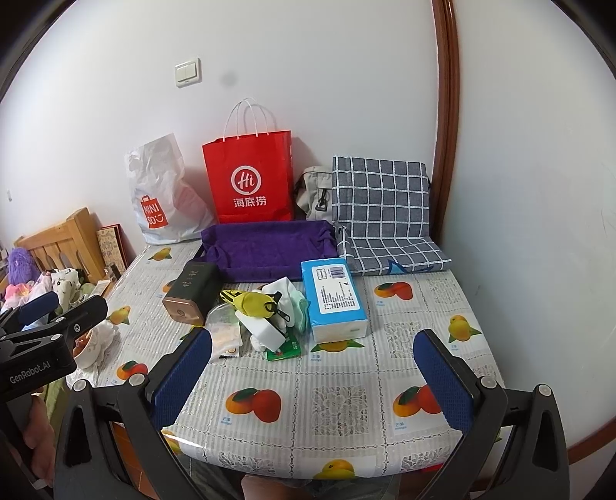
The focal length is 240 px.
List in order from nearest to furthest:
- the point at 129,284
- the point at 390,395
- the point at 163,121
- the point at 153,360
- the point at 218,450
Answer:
the point at 218,450
the point at 390,395
the point at 153,360
the point at 129,284
the point at 163,121

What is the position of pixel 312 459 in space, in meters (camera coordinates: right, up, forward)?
(-0.001, -0.256, 0.228)

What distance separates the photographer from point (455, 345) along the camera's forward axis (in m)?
0.35

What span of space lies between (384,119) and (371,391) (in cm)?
71.4

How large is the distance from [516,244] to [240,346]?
2.030 feet

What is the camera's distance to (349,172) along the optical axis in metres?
0.56

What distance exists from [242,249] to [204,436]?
459 millimetres

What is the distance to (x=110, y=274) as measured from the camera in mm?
738

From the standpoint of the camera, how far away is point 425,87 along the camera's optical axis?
0.54 metres

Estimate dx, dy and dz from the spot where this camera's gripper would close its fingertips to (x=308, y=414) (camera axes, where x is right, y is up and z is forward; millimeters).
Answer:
(-8, -179, 155)

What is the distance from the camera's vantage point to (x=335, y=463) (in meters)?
0.22

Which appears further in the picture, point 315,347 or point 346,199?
point 346,199

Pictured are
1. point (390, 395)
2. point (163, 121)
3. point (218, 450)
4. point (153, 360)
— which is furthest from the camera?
point (163, 121)

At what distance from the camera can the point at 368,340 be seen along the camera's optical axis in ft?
1.26

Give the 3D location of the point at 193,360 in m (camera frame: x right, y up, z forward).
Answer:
(-0.051, -0.042, 0.085)

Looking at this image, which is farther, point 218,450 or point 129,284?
point 129,284

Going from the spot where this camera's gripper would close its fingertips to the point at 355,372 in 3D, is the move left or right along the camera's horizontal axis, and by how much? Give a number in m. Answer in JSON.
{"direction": "right", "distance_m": 0.063}

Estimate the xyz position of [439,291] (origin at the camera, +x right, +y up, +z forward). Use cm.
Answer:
(27.8, -6.5, 46.6)

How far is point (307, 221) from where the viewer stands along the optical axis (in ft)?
2.13

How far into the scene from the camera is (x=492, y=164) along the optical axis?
0.44 m

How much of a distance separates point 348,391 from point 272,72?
792 mm

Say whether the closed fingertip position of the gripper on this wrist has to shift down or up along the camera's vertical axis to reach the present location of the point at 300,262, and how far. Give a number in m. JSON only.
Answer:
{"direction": "up", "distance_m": 0.035}

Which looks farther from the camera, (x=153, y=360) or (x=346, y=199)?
(x=346, y=199)

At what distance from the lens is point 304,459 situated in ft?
0.75

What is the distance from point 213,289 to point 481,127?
0.78m

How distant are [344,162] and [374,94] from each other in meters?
0.27

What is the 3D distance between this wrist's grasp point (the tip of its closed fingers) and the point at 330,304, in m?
0.25
